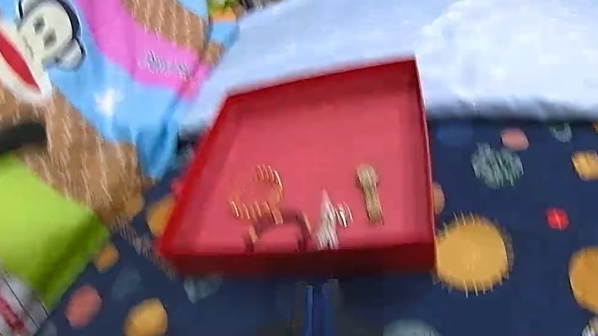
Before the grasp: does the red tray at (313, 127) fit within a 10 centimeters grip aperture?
no
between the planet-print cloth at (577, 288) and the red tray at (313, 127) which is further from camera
That would be the red tray.
